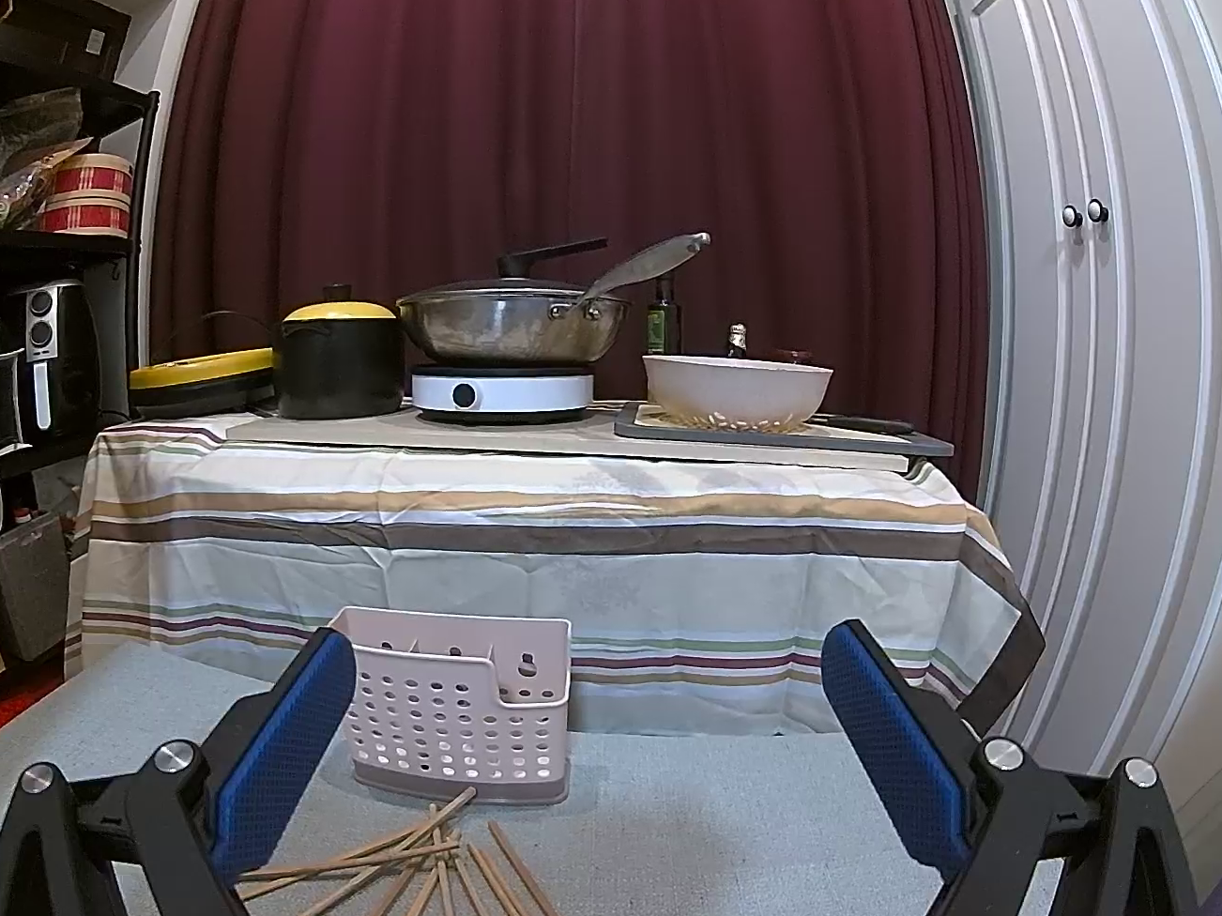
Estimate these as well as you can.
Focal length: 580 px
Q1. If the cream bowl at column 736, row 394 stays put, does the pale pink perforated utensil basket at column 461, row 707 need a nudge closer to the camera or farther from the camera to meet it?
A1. Farther.

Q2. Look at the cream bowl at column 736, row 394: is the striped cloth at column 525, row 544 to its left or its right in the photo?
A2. Left.

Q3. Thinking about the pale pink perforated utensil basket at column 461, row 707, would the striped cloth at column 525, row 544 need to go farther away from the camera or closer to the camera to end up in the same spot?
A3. Closer.

